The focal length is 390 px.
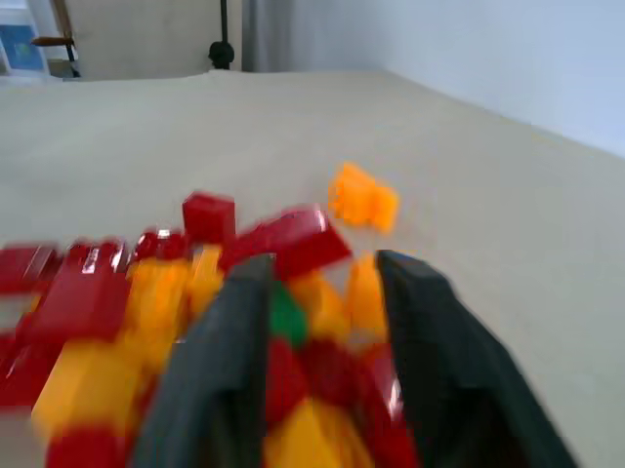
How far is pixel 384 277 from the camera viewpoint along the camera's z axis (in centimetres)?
9.3

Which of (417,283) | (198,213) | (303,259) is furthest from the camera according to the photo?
(198,213)

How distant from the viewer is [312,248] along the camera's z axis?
17.2 cm

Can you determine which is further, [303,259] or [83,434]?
[303,259]

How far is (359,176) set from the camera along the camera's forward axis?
1.037 feet

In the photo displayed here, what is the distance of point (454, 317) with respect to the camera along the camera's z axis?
6.9 cm

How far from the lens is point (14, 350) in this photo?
0.528 feet

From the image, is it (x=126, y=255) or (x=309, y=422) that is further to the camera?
(x=126, y=255)

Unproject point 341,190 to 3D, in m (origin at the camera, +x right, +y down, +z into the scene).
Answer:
(0.027, -0.034, 0.307)

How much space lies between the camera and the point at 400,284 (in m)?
0.080

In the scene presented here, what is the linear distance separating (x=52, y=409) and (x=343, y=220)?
22.8cm

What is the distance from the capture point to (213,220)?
25.1 cm

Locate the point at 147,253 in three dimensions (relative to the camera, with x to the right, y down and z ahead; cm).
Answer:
(-9.3, 1.1, 22.3)

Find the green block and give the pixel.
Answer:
(287,315)

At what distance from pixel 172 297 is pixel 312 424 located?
0.091 m

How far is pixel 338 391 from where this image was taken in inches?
5.99

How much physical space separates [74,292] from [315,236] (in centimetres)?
10.4
